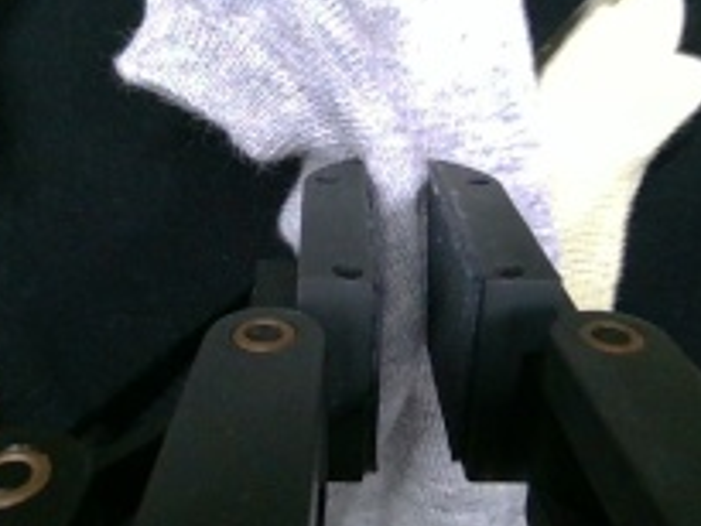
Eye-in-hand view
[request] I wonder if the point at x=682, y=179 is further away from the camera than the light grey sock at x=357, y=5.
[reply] Yep.
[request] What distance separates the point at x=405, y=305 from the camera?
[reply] 10 centimetres.
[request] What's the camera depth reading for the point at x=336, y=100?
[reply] 10 centimetres.
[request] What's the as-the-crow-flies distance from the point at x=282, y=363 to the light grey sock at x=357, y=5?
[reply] 5 centimetres.
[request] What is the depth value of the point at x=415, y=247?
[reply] 10 centimetres.
